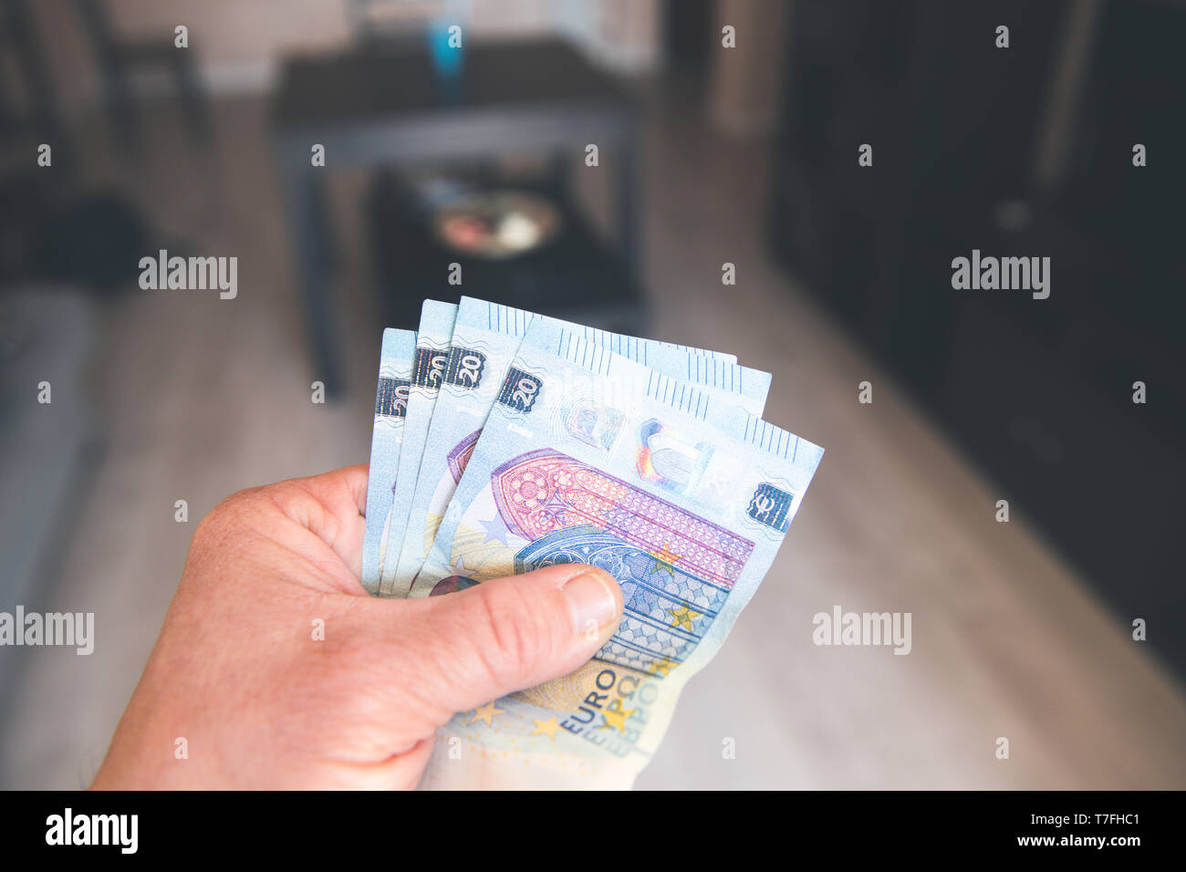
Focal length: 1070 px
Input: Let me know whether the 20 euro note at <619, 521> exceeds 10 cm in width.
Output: No.
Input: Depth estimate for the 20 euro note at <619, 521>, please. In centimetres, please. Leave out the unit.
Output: 24
